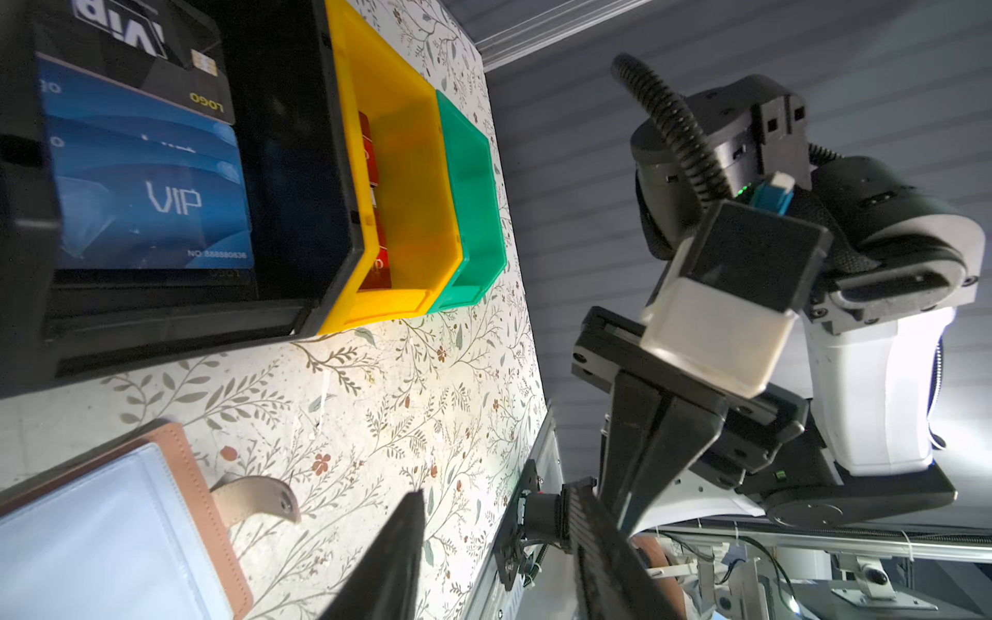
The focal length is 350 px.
For the tool tip to get to the black card at 156,69, move it 156 mm to the left, 109 mm up and 127 mm forward.
Depth aside, aligning with the yellow bin at 398,160 needs a move of 84 mm to the left and 60 mm up.
The distance separating the black bin at 300,160 from the fingertips is 192 mm.
The forward distance from the fingertips along the gripper's pointing direction to the yellow bin at 398,160 is 261 mm.
